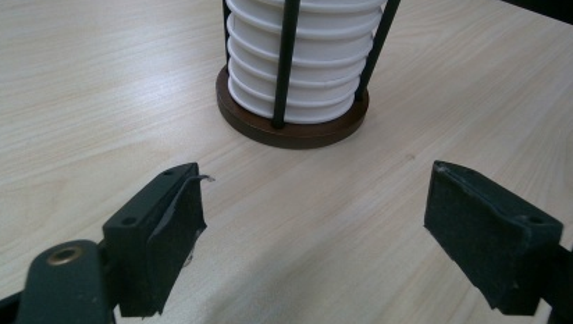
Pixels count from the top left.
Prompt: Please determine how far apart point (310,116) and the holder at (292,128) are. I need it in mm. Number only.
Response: 13

